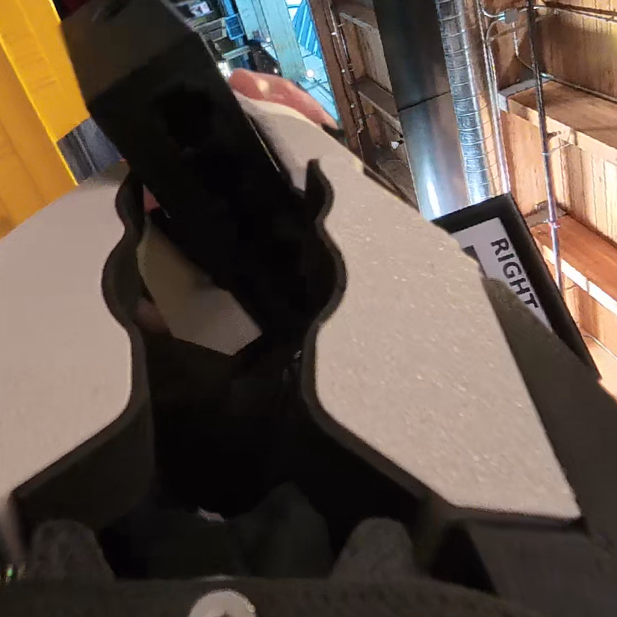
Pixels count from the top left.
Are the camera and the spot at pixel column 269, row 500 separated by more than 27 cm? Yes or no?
Yes.

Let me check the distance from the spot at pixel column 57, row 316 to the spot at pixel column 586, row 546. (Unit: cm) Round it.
Roughly 7 cm.

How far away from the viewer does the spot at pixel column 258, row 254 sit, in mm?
It's 139 mm away.

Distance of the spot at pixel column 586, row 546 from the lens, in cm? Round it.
That's 7 cm.

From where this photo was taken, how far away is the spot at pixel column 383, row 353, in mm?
Around 83 mm.

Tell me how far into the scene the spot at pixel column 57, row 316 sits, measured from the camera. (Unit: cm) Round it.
8 cm, roughly.

